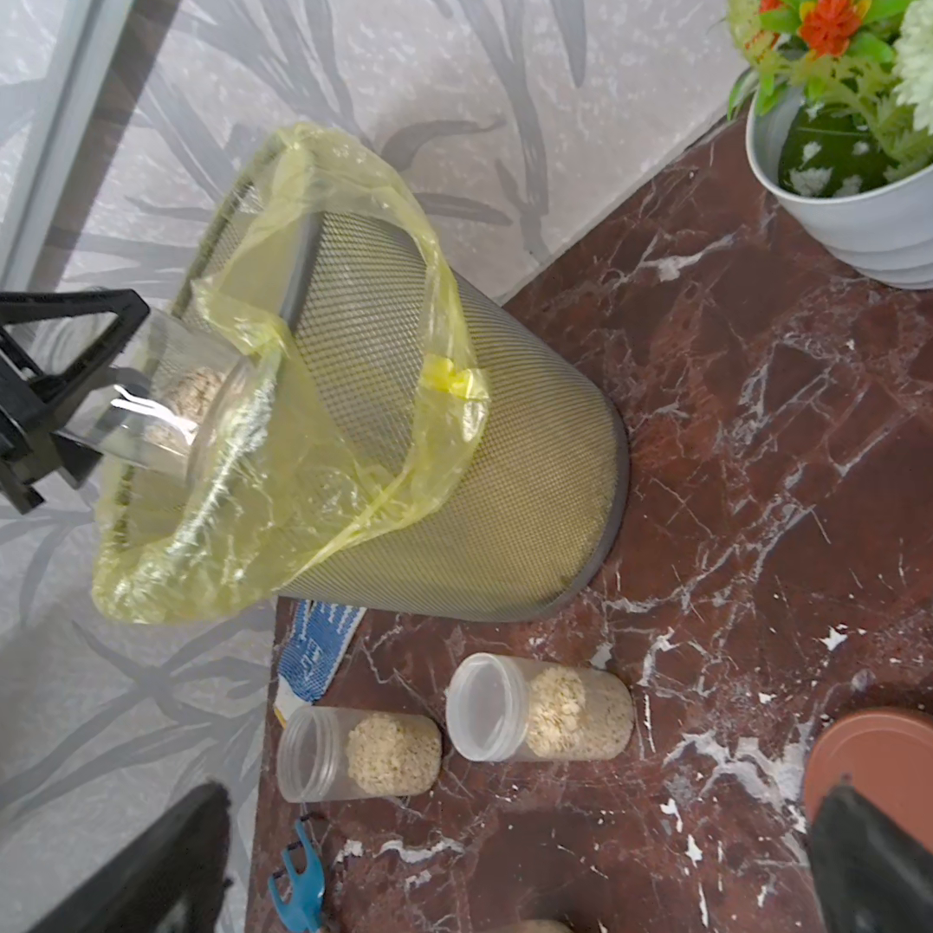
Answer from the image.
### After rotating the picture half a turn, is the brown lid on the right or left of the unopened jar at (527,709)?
left

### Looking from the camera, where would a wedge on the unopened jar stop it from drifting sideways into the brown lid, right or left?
right

